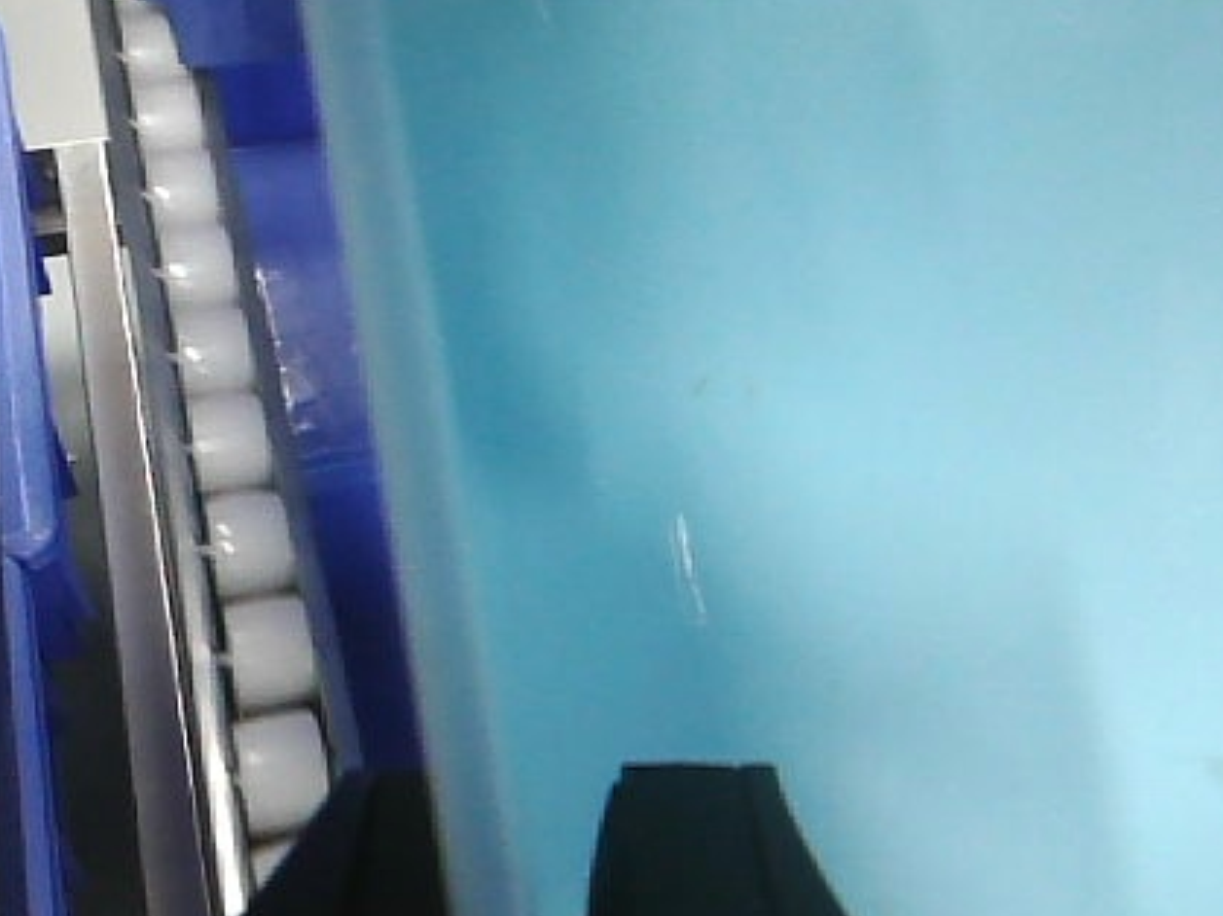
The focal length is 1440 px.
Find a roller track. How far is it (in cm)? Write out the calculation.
Position in the image: (199, 433)
Endpoints: (184, 406), (261, 393)
Size in pixels = √((261 - 184)² + (406 - 393)²) = 78 px
Physical size ≈ 2.2 cm
Distance from the camera = focal length × physical size / size in pixels = 1440 × 2.2 / 78 = 40.6 cm
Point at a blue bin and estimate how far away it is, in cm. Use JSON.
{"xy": [950, 404], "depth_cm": 19.2}
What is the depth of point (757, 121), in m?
0.200
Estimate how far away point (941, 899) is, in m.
0.182
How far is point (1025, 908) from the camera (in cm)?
18.1
